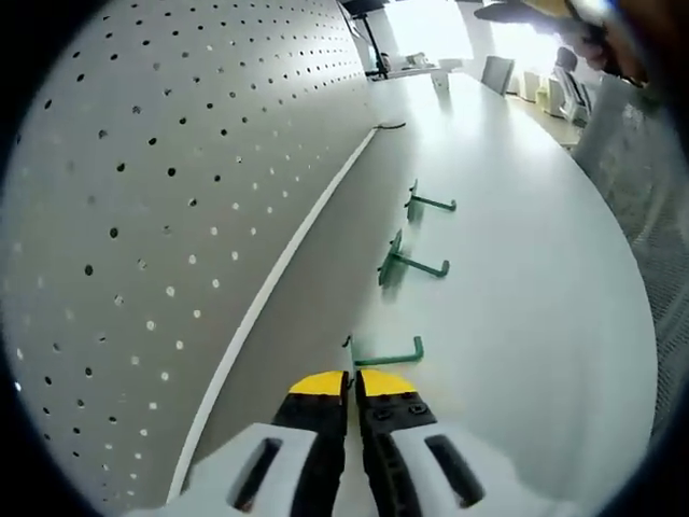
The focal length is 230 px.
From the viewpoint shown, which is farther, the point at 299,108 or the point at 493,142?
the point at 493,142

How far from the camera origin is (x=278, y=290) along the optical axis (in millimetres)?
189

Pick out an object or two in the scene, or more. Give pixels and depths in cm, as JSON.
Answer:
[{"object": "smooth white tabletop", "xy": [517, 248], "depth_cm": 14.0}]

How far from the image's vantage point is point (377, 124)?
41.4 cm

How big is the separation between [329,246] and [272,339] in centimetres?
9.5

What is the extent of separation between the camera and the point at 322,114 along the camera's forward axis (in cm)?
23.3

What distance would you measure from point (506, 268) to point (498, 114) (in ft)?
1.467

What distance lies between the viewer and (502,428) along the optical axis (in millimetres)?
74

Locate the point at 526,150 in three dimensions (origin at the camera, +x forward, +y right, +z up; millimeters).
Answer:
(223, 258, 163)

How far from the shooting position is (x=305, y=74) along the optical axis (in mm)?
190

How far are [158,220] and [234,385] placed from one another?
12.6 cm

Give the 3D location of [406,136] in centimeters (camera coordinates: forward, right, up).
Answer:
(33.7, 9.8, 21.6)

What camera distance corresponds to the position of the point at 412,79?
1070mm

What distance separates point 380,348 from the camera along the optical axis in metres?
0.130

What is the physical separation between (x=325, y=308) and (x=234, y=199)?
105mm

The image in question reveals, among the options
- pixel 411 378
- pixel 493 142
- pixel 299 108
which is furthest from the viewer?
pixel 493 142

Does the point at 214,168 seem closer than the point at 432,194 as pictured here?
Yes

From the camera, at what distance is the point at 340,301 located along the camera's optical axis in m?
0.162
